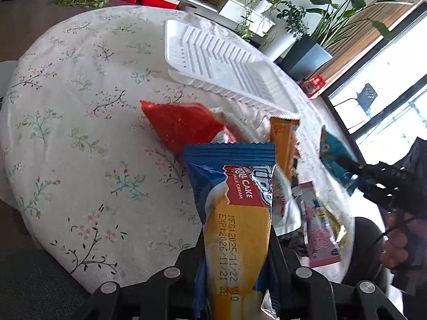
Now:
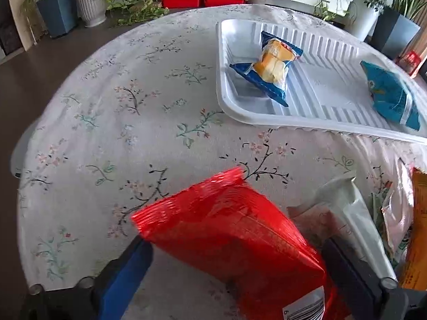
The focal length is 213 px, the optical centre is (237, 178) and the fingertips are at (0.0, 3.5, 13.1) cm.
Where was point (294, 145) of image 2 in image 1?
[197, 95]
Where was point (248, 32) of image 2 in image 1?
[181, 31]
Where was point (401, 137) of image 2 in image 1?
[268, 104]
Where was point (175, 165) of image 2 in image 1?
[130, 90]
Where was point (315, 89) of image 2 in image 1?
[215, 73]
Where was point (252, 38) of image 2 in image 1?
[182, 36]
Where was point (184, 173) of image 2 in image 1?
[135, 94]
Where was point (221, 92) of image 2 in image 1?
[163, 57]
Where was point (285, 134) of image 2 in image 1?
[192, 89]
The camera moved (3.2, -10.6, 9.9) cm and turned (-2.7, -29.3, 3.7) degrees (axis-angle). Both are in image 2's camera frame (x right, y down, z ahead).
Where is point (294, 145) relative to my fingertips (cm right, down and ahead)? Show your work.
Match in image 1: (197, 95)
Lens distortion: too large to triangulate
Depth by eye ≈ 17.8 cm
Right of the camera ≈ 5.0 cm
Down from the camera ≈ -2.9 cm
Offset = (right, down, depth) − fingertips = (5.0, -2.9, 17.8) − (0.0, 3.5, 13.1) = (5.0, -6.4, 4.7) cm
Is that point where the fingertips would close? no
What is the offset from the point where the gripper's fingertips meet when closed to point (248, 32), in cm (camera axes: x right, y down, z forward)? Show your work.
Match in image 1: (181, 31)
Lens distortion: too large to triangulate
Depth by eye ≈ 24.1 cm
Right of the camera ≈ 1.5 cm
Down from the camera ≈ -20.1 cm
Offset = (right, down, depth) − fingertips = (1.5, -20.1, 24.1) − (0.0, 3.5, 13.1) = (1.5, -23.6, 11.0) cm
Is that point where the fingertips would close? no
